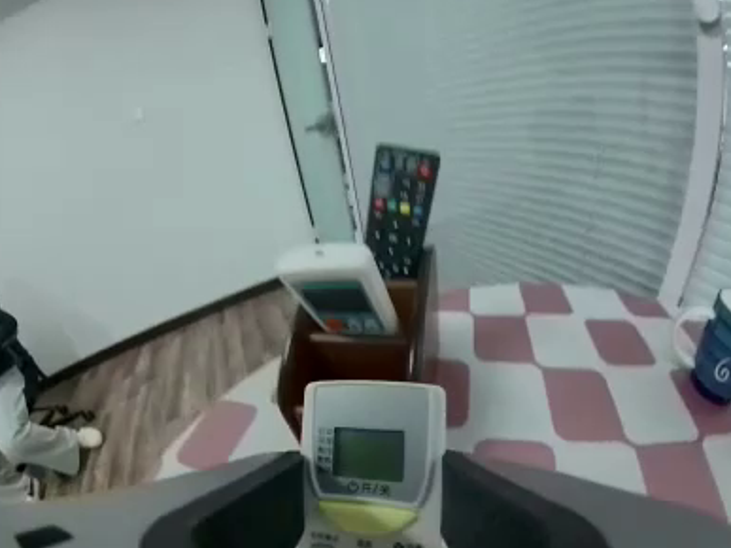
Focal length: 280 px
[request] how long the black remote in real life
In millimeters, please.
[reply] 104
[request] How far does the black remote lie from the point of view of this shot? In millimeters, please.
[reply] 211
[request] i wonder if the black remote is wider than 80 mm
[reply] no
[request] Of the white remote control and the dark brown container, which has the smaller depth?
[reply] white remote control
